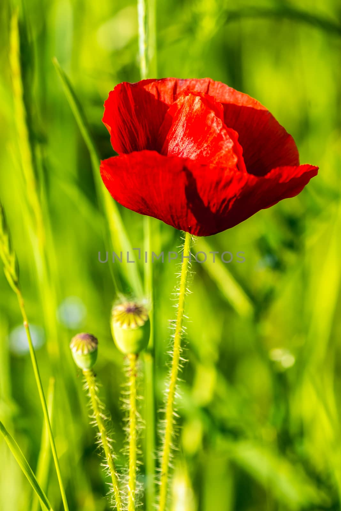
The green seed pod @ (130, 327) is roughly 1.1cm across.
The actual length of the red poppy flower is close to 6.1cm.
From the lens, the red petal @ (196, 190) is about 21.3cm away.
